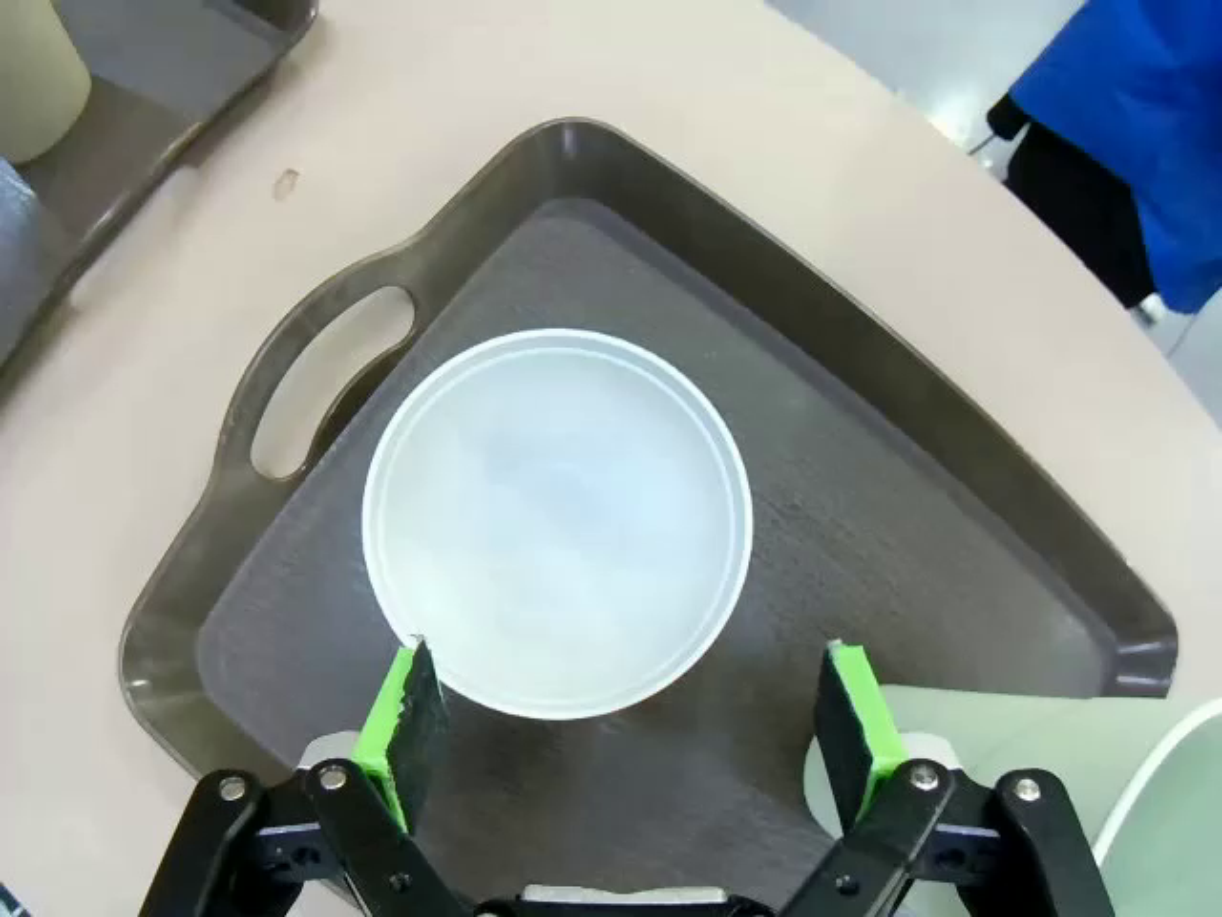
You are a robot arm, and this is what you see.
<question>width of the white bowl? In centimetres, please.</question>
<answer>11.4 cm</answer>
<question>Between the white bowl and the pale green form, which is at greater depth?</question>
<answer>the white bowl</answer>
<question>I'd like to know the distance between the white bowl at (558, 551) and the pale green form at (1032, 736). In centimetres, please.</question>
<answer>15.5 cm</answer>
